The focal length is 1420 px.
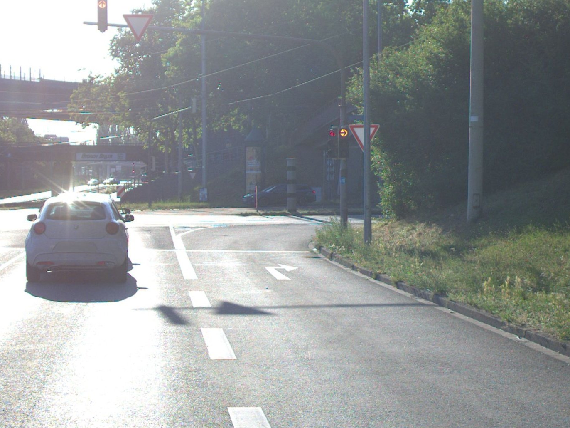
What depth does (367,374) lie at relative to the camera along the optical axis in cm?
1245

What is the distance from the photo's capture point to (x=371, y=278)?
25.4m

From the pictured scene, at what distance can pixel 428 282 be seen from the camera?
22.2 meters

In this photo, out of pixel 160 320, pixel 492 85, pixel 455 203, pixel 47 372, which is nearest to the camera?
pixel 47 372

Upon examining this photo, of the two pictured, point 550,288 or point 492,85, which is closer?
point 550,288

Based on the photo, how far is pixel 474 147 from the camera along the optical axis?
3863cm

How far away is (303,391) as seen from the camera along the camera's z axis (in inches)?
443

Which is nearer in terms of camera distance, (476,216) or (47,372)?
(47,372)

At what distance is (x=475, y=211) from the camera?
117ft

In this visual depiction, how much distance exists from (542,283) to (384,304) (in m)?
3.53

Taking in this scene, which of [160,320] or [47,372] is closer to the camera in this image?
[47,372]

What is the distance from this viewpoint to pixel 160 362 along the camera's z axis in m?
13.0

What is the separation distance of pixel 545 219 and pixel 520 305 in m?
12.3

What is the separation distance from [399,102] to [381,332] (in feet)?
86.3

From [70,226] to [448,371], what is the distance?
1230cm

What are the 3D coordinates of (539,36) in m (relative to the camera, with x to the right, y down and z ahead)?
(7.04, -4.87, 39.35)

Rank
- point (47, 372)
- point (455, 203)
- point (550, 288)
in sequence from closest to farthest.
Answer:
point (47, 372)
point (550, 288)
point (455, 203)

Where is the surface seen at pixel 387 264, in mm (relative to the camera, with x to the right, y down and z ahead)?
(1950, 953, 27017)

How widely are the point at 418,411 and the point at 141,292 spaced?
1148cm

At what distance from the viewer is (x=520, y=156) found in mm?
37703

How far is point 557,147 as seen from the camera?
122 ft

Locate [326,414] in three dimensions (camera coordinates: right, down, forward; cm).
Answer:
(30, 144, 1025)

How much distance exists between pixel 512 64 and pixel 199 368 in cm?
2749
